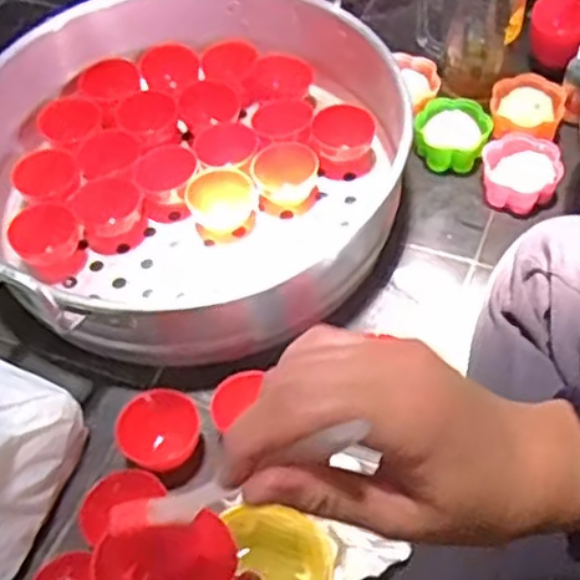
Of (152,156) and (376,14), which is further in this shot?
(376,14)

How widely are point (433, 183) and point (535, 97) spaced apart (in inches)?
4.98

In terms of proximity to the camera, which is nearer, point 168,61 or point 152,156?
point 152,156

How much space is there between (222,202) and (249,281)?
7.6cm

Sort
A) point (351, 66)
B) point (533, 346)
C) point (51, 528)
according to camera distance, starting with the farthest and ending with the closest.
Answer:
point (351, 66) → point (51, 528) → point (533, 346)

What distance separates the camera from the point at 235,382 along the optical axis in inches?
23.38

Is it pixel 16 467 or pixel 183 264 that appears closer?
pixel 16 467

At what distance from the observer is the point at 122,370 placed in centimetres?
64.9

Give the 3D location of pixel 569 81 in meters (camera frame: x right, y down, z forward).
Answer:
(0.249, -0.185, 0.738)

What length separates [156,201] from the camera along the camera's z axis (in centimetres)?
72.3

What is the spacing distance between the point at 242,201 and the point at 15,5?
15.57 inches

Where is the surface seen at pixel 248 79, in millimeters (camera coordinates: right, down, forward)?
(-39, -198, 790)

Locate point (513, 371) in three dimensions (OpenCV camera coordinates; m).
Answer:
(0.136, 0.050, 0.506)

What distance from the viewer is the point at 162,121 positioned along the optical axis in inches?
30.91

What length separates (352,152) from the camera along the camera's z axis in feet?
2.447

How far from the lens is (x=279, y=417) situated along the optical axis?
0.849 feet

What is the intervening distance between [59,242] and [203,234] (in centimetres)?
11.9

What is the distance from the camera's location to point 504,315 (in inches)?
20.46

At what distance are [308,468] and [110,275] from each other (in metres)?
0.464

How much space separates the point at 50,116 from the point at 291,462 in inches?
22.74

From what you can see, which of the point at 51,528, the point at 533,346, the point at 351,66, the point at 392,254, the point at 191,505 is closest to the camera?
the point at 191,505

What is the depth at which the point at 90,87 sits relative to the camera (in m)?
0.791

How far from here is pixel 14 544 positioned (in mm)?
547
